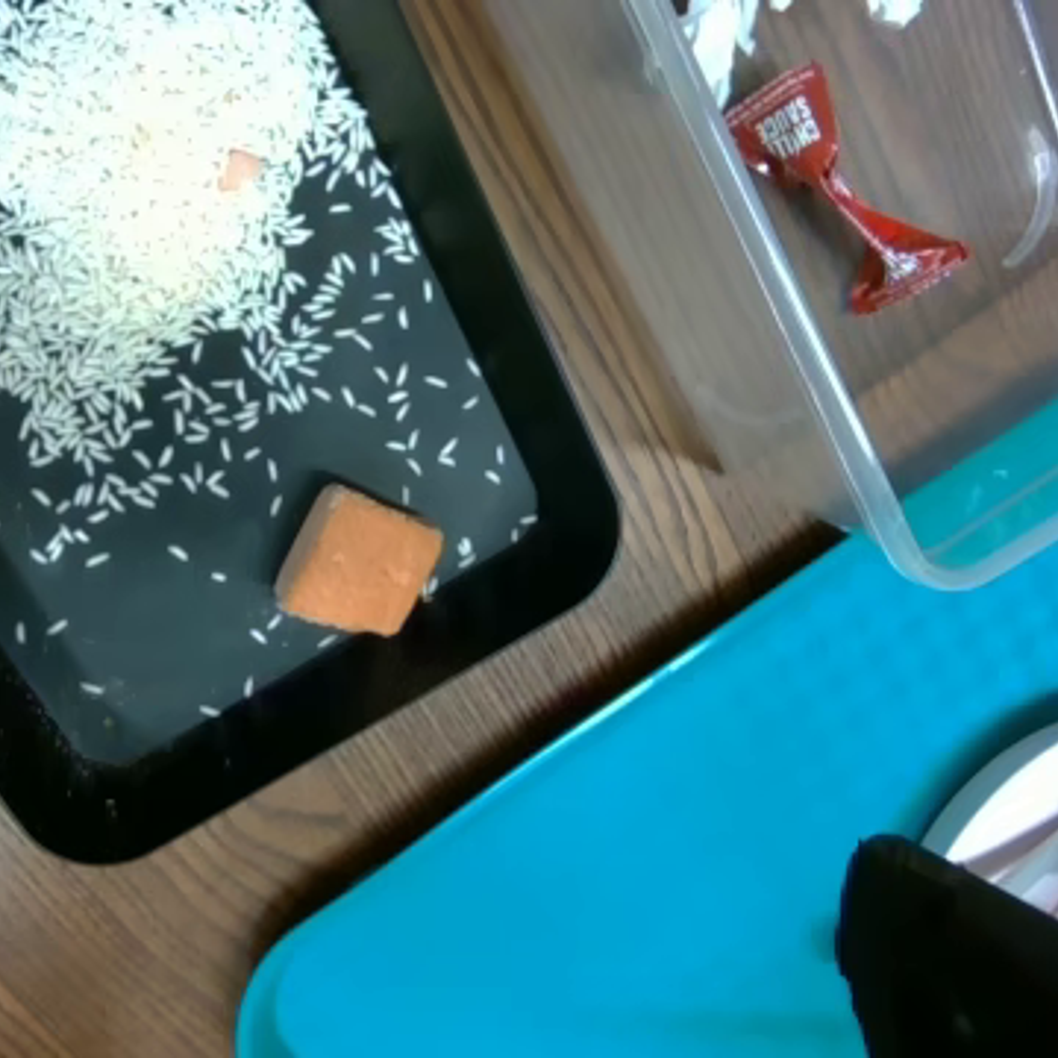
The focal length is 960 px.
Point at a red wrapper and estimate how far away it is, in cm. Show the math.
Position in the image: (783, 121)
Opposite edges: (770, 84), (919, 292)
Apparent size = sqrt((919 - 770)^2 + (292 - 84)^2) = 256 px
Physical size ≈ 8.0 cm
Depth = focal length * physical size / apparent size = 960 * 8.0 / 256 = 30.0 cm
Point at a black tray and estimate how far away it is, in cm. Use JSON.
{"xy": [130, 718], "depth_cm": 29.3}
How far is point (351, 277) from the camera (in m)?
0.278
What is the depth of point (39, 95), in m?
0.250
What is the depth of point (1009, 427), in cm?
34.2
